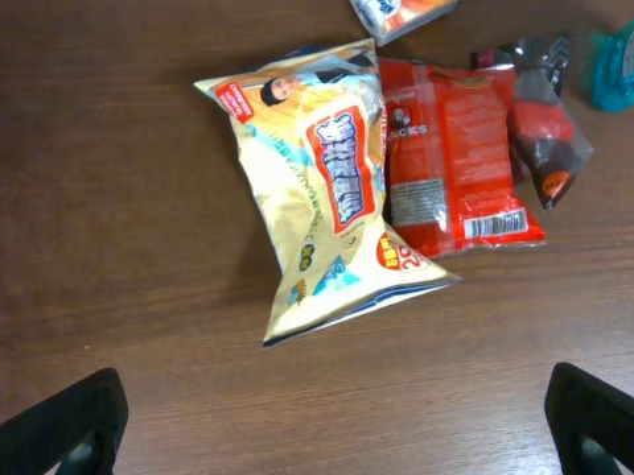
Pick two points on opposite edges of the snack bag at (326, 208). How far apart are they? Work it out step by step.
True size ≈ 18.1 cm
Opposite edges: (277, 62), (362, 313)
Size in the image = √((362 − 277)² + (313 − 62)²) = 265 px
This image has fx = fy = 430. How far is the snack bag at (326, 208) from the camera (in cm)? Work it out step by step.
Depth = focal length × true size ÷ size in the image = 430 × 18.1 ÷ 265 = 29.4 cm
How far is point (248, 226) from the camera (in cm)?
32.6
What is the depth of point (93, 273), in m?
0.311
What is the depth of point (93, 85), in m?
0.323
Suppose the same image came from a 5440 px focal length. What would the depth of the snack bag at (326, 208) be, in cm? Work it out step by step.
Depth = focal length × true size ÷ size in the image = 5440 × 18.1 ÷ 265 = 371.6 cm
